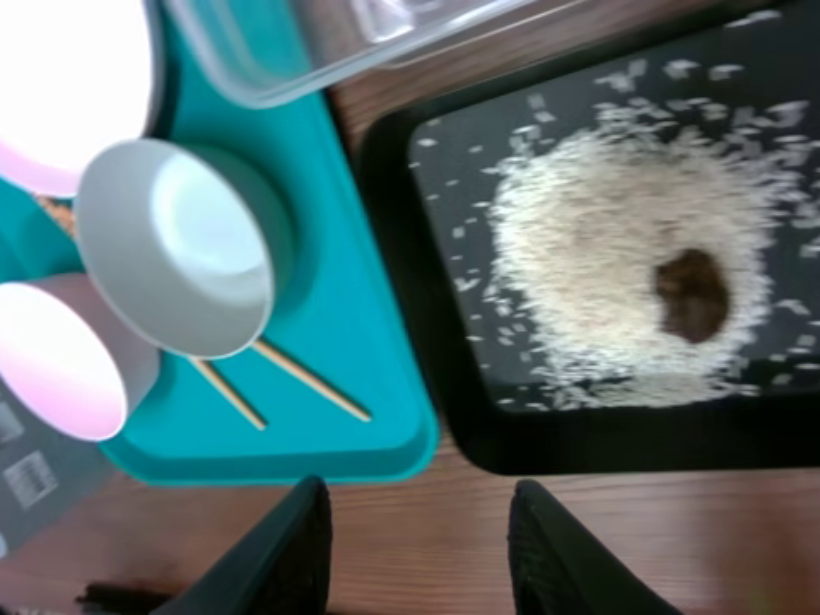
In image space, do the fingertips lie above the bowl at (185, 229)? no
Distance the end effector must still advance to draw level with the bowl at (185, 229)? approximately 24.1 centimetres
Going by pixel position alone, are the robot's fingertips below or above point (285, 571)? above
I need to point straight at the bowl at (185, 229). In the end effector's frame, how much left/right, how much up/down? 13.8 centimetres to the left, then 2.3 centimetres down
